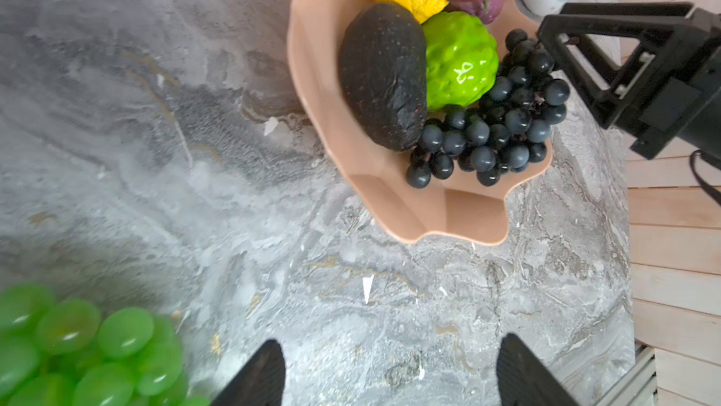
The correct sideways move for the gripper to avoid the green grapes located at (68,367) is to the right.
best vertical move in the frame to get closer to the green grapes located at (68,367): down
